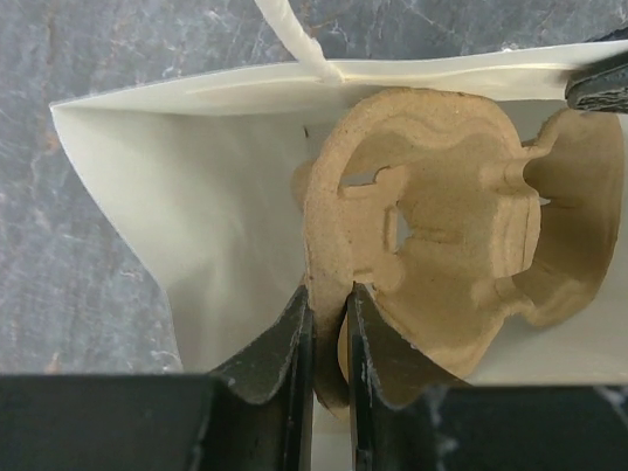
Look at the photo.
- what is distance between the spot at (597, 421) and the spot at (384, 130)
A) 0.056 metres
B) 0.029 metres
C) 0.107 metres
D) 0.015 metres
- C)
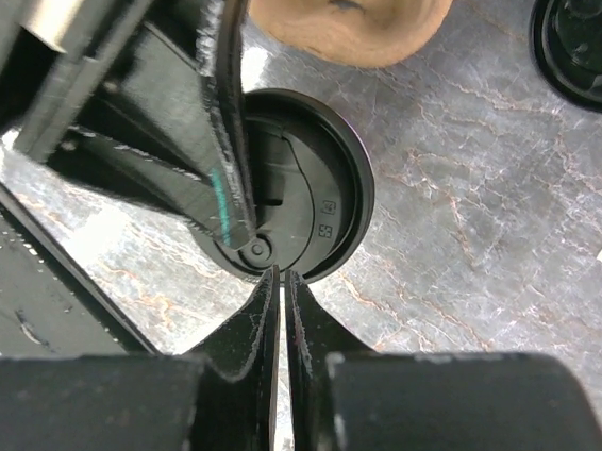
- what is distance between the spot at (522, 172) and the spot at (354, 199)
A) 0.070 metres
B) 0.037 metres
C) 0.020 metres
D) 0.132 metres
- D)
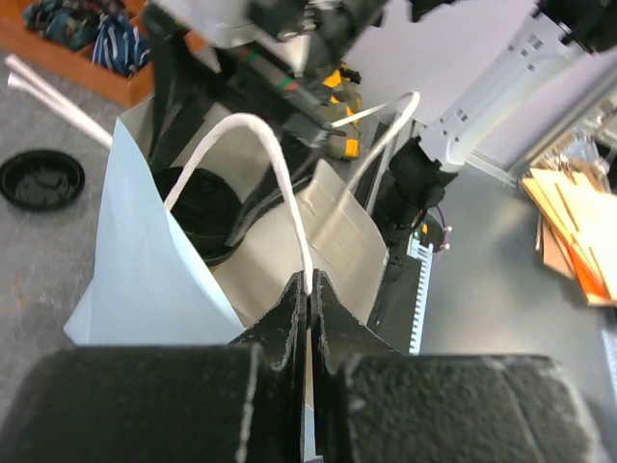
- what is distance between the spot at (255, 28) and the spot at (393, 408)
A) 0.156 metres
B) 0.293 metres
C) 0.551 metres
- A)
